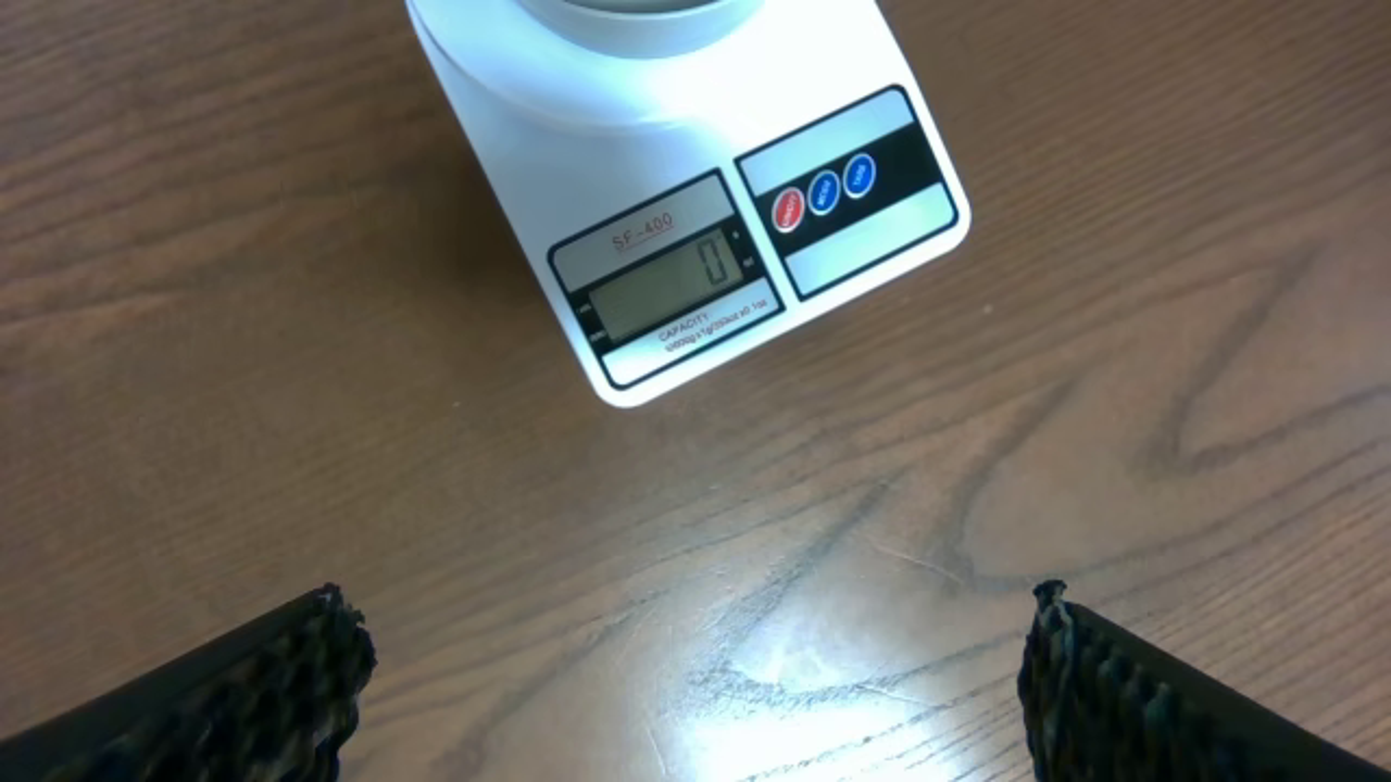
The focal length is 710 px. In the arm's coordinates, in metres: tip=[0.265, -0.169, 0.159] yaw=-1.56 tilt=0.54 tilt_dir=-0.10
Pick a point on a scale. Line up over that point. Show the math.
Scale: pixel (703, 131)
Going straight down, the gripper lands at: (669, 518)
Error right in the image ≈ 0.009 m
Error up in the image ≈ 0.136 m
Image right, in the arm's axes = (cos(yaw), sin(yaw)) = (cos(-1.56), sin(-1.56)) = (0.011, -1.000)
Image up, in the arm's axes = (-sin(yaw), cos(yaw)) = (1.000, 0.011)
Move = error right * image right + error up * image up = 0.009 * (0.011, -1.000) + 0.136 * (1.000, 0.011) = (0.136, -0.008) m
New position = tip + move = (0.265, -0.169) + (0.136, -0.008) = (0.401, -0.177) m
Distance to move = sqrt(0.136^2 + (-0.008)^2) = 0.136 m
Lined up to begin with (within 0.02 m)? 0.136 >= 0.02, so no
